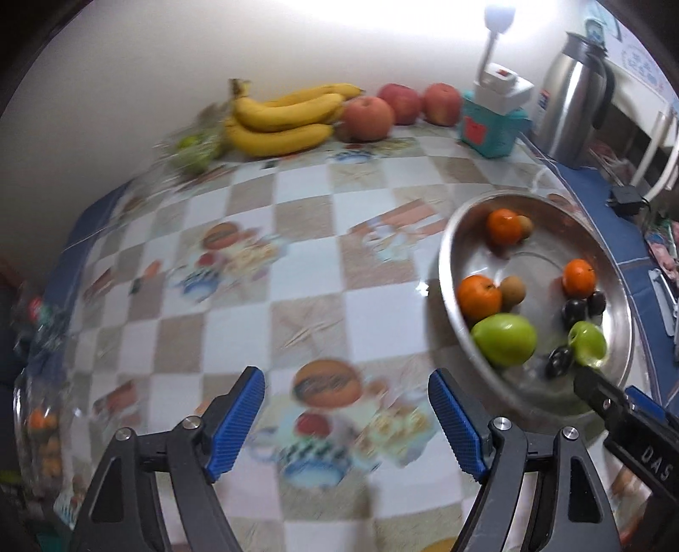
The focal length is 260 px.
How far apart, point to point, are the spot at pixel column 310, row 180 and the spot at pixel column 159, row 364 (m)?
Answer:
0.261 metres.
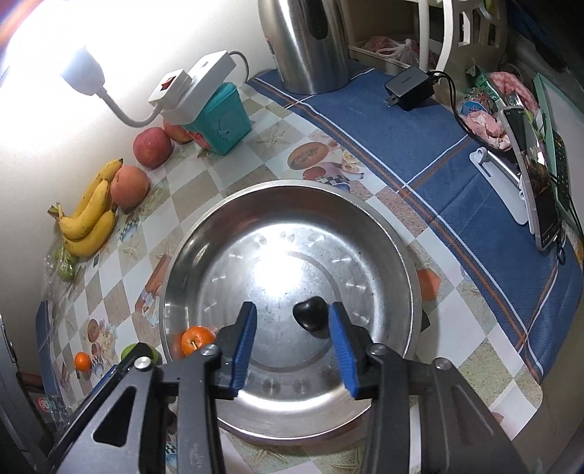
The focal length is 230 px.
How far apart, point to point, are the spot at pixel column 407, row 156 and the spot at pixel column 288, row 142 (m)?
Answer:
0.149 metres.
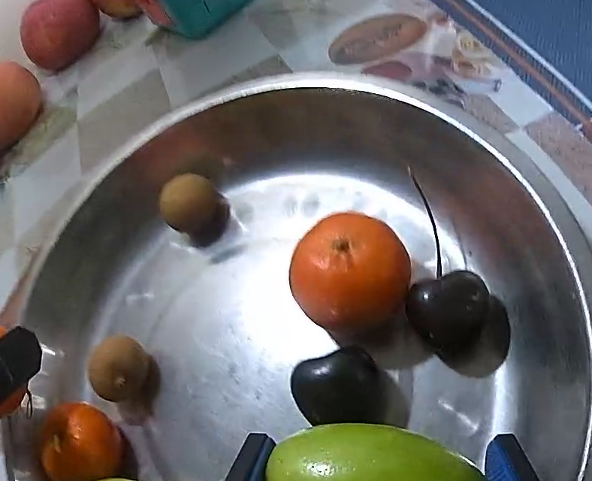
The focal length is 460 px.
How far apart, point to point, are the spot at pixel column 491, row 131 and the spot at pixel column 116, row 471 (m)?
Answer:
0.186 metres.
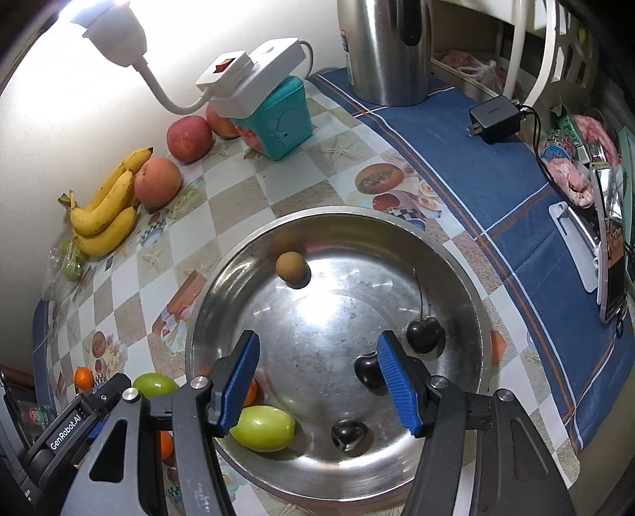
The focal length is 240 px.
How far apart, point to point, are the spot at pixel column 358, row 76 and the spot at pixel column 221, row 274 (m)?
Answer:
0.312 metres.
